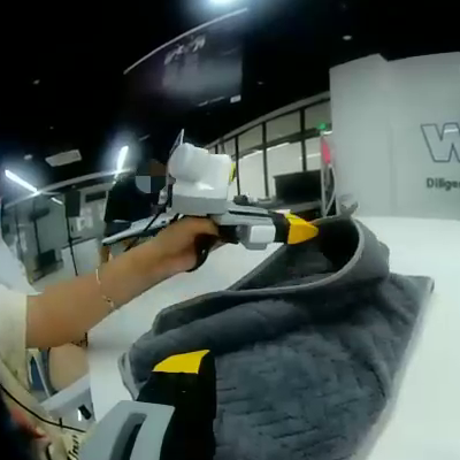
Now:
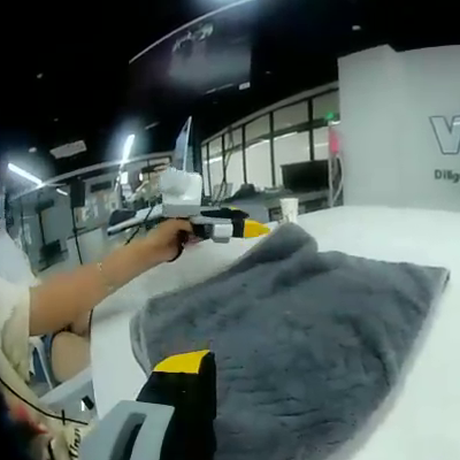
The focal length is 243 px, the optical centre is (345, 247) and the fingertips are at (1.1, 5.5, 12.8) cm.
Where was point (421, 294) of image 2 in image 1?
[408, 305]
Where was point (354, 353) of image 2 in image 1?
[346, 367]
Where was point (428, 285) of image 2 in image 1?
[414, 295]
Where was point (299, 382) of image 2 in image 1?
[294, 399]
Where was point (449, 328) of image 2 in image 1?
[439, 336]
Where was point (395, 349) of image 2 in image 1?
[386, 360]
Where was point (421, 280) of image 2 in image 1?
[407, 290]
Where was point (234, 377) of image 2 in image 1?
[228, 400]
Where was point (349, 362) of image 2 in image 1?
[341, 377]
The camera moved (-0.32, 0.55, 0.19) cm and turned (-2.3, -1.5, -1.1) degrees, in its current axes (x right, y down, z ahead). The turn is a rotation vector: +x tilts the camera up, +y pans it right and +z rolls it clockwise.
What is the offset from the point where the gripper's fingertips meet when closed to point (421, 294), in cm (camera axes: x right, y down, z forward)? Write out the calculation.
Same point in image 1: (408, 305)
Lens distortion: small
Corrected for the turn = (408, 305) rotated by (2.3, 1.5, 1.1) degrees = (413, 296)
Disparity in x = 413 - 421 = -8 px, too small to triangulate
Depth by eye ≈ 29.5 cm
Right of the camera ≈ 9.7 cm
Down from the camera ≈ 6.0 cm
Offset = (right, down, depth) - fingertips = (9.7, 6.0, 29.5) - (1.1, 5.5, 12.8) = (8.6, 0.5, 16.7) cm
Between the fingers? no
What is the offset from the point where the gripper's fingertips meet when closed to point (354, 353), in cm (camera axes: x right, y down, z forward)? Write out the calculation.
Same point in image 1: (346, 367)
Lens distortion: too large to triangulate
Depth by eye ≈ 19.9 cm
Right of the camera ≈ 0.8 cm
Down from the camera ≈ 9.3 cm
Offset = (right, down, depth) - fingertips = (0.8, 9.3, 19.9) - (1.1, 5.5, 12.8) = (-0.3, 3.8, 7.1) cm
Between the fingers? no
